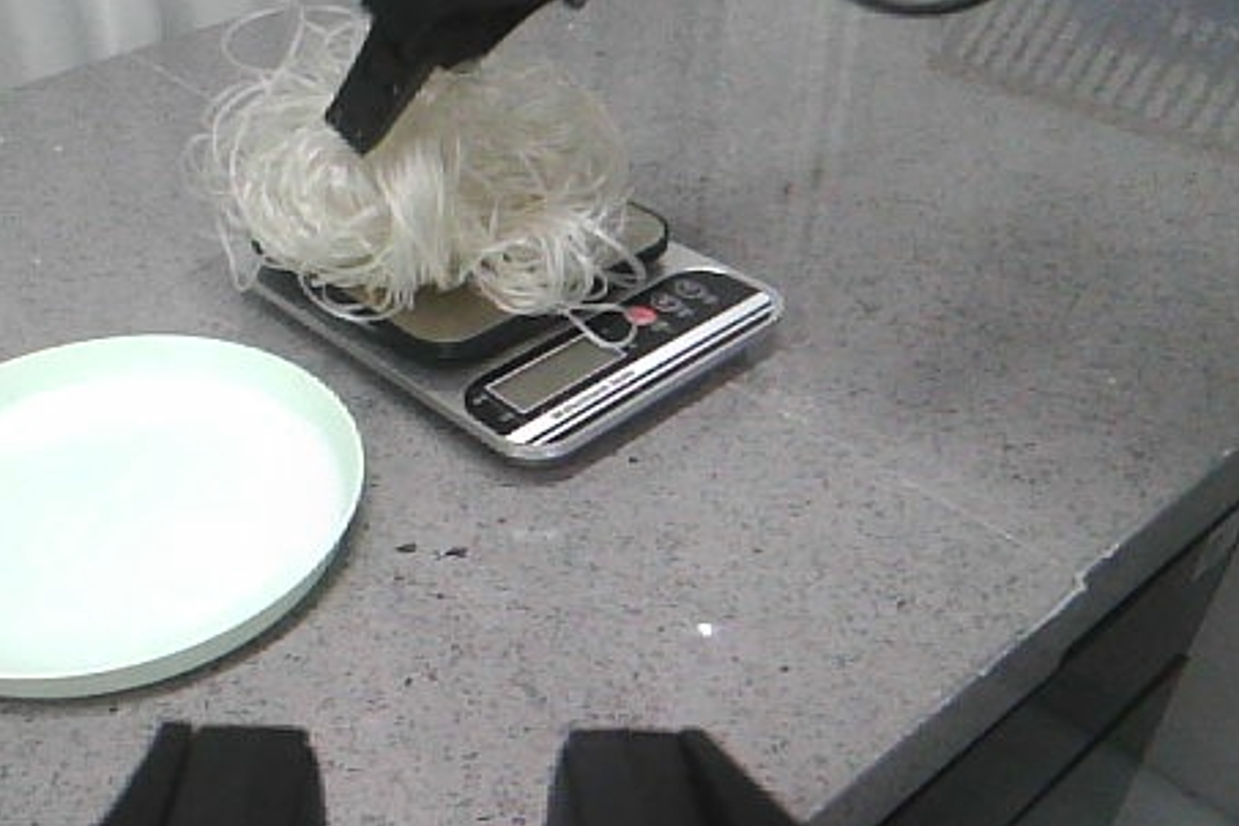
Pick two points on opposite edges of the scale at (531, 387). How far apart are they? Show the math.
Real span ≈ 16.3 cm
Edges: (374, 371), (782, 304)
Span in the image = √((782 − 374)² + (371 − 304)²) = 413 px
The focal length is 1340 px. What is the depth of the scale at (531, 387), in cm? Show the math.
Distance from the camera = focal length × real span ÷ span in the image = 1340 × 16.3 ÷ 413 = 52.9 cm
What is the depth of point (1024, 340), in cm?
54.0
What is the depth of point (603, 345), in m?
0.512
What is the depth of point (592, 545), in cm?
45.8
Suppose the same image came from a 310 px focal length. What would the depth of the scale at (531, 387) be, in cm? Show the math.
Distance from the camera = focal length × real span ÷ span in the image = 310 × 16.3 ÷ 413 = 12.2 cm
